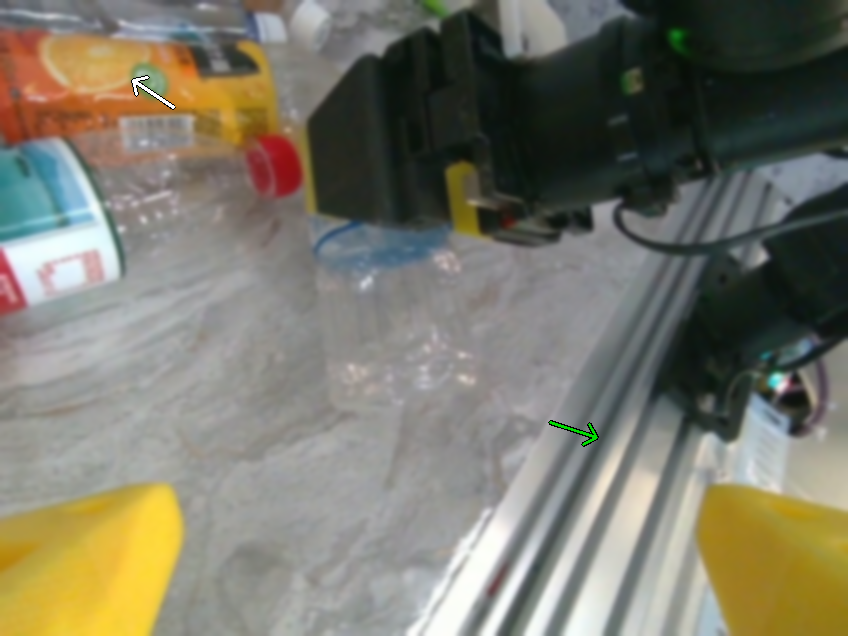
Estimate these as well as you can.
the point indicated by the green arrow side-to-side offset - right 0.101 m
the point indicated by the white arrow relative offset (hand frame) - left 0.141 m, up 0.069 m, forward 0.191 m
